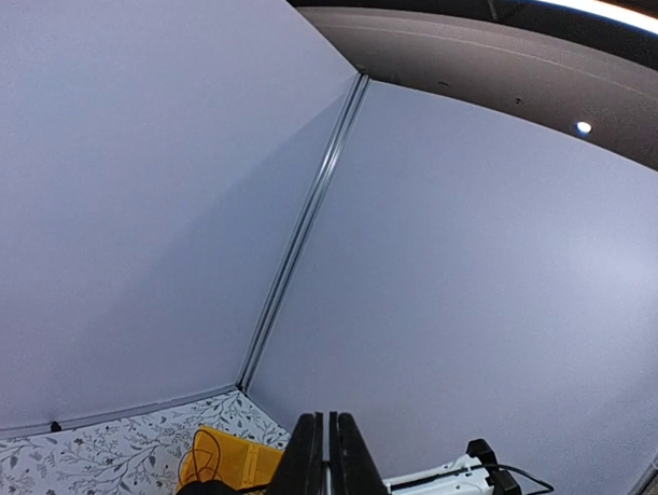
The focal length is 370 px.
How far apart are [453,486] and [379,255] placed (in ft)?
1.919

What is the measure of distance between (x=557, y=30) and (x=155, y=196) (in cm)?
257.0

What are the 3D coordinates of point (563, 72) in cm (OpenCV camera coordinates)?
(160.7, -118.0, 195.9)

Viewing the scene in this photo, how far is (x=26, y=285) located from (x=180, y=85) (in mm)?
419

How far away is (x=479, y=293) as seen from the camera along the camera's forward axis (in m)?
0.733

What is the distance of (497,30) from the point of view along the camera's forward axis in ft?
6.411

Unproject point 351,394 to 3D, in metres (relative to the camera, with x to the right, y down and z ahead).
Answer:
(0.056, 0.363, 0.862)

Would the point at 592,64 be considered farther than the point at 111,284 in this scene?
Yes

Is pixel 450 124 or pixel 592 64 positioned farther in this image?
pixel 592 64

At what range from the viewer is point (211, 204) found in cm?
70.9

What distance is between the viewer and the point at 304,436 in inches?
3.12

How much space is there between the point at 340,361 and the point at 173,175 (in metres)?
0.584

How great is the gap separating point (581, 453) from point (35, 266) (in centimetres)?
108.5

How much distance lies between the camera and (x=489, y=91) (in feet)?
9.207

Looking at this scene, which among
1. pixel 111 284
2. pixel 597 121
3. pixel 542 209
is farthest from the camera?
pixel 597 121

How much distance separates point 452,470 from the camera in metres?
0.356

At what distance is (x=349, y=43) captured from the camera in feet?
10.008

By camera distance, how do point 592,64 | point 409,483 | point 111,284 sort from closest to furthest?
point 409,483 < point 111,284 < point 592,64

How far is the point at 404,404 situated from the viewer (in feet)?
2.591

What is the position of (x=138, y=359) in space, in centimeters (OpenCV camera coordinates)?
(-40.9, 24.3, 69.4)

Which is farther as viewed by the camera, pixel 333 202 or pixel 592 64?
pixel 592 64

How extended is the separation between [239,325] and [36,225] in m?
0.589

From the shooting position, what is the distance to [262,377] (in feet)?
3.306
